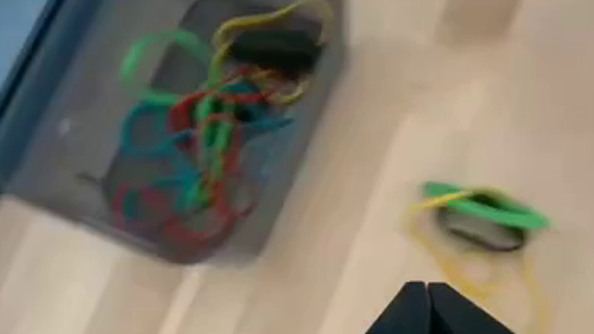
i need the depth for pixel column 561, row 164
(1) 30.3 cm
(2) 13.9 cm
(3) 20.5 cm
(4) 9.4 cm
1
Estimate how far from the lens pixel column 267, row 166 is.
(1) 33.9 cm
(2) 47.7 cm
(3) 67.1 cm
1
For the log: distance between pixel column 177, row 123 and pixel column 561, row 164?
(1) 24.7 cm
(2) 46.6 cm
1
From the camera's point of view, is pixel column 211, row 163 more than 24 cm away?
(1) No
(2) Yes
2
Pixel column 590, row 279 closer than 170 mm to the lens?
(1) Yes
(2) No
2
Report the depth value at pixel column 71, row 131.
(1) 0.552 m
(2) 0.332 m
2
